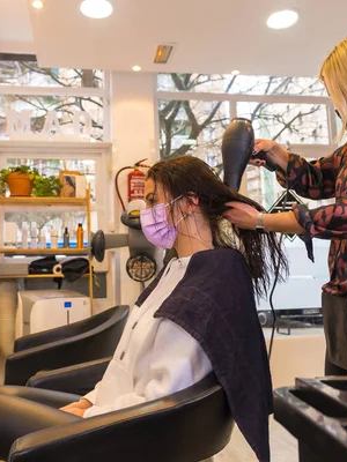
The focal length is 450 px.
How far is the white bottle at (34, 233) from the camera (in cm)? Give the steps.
Endpoints: (34, 221), (34, 248)
Physical size ≈ 22.2 cm
Size in the image = 248 - 221 = 27 px
Distance from the camera = focal length · physical size / size in the image = 450 · 22.2 / 27 = 370.0 cm
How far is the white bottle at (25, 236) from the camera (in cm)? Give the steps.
Endpoints: (25, 221), (24, 248)
Physical size ≈ 22.7 cm
Size in the image = √((25 - 24)² + (248 - 221)²) = 27 px
Distance from the camera = focal length · physical size / size in the image = 450 · 22.7 / 27 = 378.3 cm
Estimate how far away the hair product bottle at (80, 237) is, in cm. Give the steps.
Endpoints: (80, 222), (80, 248)
Physical size ≈ 21.4 cm
Size in the image = 248 - 222 = 26 px
Distance from the camera = focal length · physical size / size in the image = 450 · 21.4 / 26 = 370.4 cm
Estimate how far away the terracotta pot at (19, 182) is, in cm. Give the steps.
Endpoints: (7, 183), (32, 183)
Physical size ≈ 20.9 cm
Size in the image = 32 - 7 = 25 px
Distance from the camera = focal length · physical size / size in the image = 450 · 20.9 / 25 = 376.2 cm
